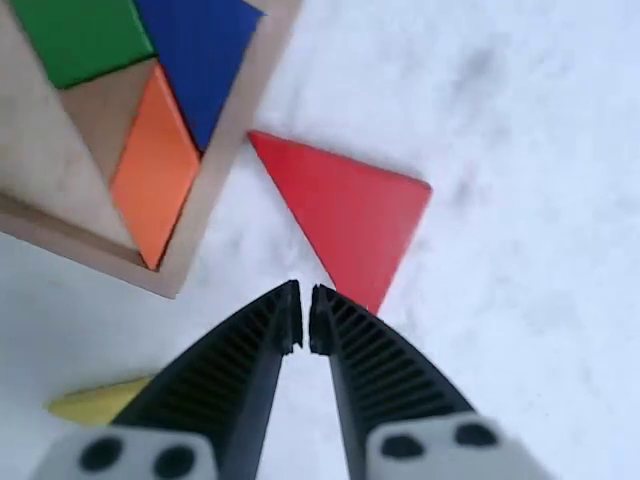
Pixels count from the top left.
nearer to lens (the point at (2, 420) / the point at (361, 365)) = the point at (361, 365)
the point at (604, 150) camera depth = 16.4 centimeters
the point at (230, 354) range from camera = 10.1 centimeters
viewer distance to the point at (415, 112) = 15.8 centimeters
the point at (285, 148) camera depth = 15.6 centimeters
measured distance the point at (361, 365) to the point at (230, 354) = 2.9 centimeters
